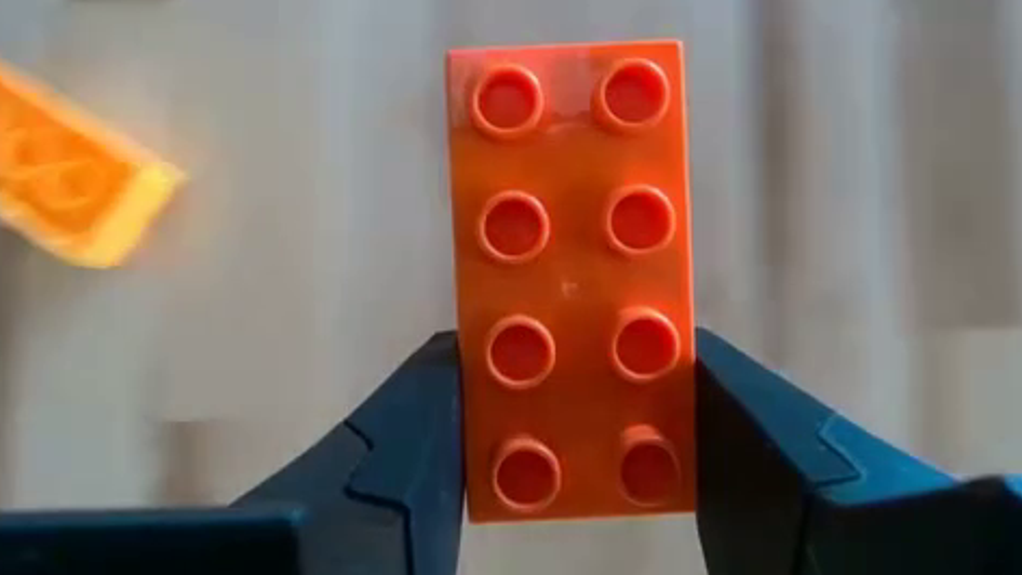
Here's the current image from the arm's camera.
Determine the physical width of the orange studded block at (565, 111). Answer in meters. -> 0.031 meters.
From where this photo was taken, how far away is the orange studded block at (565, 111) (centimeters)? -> 9.1 centimeters.
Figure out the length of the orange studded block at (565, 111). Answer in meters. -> 0.061 meters.
